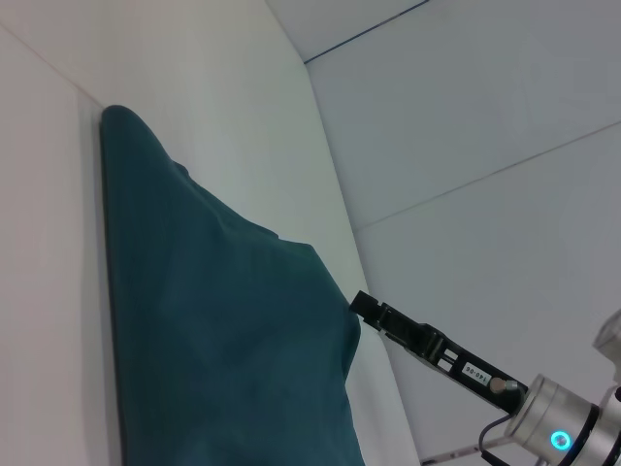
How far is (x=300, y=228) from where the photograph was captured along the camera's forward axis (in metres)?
0.723

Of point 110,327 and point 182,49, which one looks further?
point 182,49

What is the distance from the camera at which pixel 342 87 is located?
1149mm

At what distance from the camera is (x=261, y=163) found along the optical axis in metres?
0.675

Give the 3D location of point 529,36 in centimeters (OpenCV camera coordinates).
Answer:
(38.4, -34.4, 102.0)

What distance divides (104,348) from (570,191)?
0.785 m

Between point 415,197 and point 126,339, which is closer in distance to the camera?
point 126,339

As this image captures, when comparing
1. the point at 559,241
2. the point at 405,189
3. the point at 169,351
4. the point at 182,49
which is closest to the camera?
the point at 169,351

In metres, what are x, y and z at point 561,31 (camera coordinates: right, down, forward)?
(0.429, -0.344, 0.998)

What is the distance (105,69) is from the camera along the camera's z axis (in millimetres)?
416

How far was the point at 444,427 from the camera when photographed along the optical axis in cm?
84.7

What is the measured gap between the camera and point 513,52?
3.348 feet

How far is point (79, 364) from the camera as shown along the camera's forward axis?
0.921 ft

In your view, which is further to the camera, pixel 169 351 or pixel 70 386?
pixel 169 351

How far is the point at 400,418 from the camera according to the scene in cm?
83.1

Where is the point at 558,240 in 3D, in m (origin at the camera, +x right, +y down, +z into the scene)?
(0.372, 0.004, 0.874)

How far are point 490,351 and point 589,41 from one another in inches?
21.06

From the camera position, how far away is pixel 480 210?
0.943m

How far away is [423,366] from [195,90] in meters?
0.544

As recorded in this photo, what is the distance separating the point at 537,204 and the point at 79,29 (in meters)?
0.721

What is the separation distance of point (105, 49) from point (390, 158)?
687 millimetres

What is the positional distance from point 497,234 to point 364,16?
501 millimetres

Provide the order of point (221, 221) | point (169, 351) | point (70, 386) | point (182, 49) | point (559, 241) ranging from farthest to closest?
point (559, 241), point (182, 49), point (221, 221), point (169, 351), point (70, 386)
